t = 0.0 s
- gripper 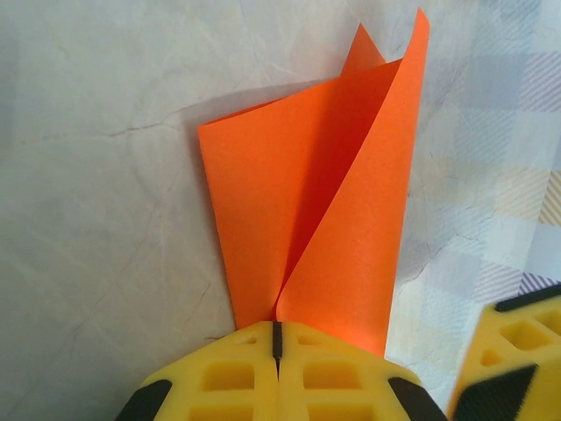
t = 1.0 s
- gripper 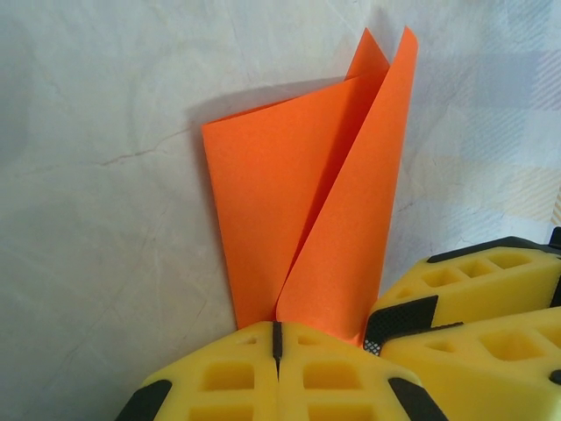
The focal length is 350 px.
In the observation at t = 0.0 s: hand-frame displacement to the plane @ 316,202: 1 centimetre to the right, then 4 centimetres up, then 1 centimetre forward
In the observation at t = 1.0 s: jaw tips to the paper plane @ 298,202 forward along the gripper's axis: 1 centimetre
